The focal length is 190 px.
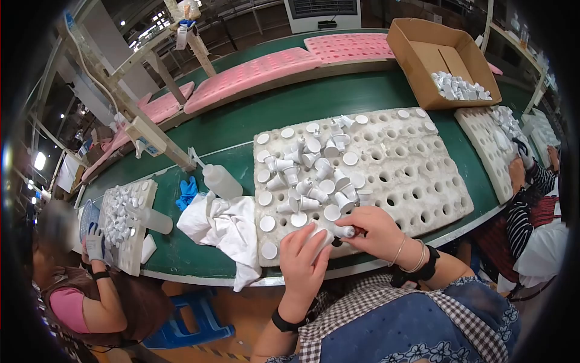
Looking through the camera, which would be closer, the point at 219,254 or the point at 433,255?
the point at 433,255

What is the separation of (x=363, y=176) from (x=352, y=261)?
188mm

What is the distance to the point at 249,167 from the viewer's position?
1.724 feet

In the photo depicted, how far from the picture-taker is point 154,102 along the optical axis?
806 mm

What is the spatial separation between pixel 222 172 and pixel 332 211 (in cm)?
25.9

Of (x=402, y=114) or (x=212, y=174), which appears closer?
(x=212, y=174)

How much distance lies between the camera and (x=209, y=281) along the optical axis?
400 millimetres

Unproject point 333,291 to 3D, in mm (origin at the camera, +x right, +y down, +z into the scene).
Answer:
(110, 282, 401)

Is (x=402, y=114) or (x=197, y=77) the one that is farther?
(x=197, y=77)

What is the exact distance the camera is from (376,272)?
1.305 ft

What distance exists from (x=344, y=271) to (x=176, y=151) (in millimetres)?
556

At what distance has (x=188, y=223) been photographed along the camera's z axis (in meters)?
0.41

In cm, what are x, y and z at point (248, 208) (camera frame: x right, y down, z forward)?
(-10.0, 6.6, 43.7)

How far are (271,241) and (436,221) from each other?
1.231 feet

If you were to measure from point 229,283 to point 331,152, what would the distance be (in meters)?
0.41

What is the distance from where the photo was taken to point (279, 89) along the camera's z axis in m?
0.69

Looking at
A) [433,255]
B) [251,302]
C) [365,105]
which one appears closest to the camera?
[433,255]

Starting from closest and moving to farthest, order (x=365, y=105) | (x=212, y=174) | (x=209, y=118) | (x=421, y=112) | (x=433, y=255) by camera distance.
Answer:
(x=433, y=255)
(x=212, y=174)
(x=421, y=112)
(x=365, y=105)
(x=209, y=118)

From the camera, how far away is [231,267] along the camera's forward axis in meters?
0.41

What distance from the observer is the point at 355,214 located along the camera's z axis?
297mm

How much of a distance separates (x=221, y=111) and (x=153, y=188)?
41.4cm

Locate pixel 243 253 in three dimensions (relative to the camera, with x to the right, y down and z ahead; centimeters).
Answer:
(-10.7, 16.8, 39.6)

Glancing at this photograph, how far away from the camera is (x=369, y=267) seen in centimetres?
35.2
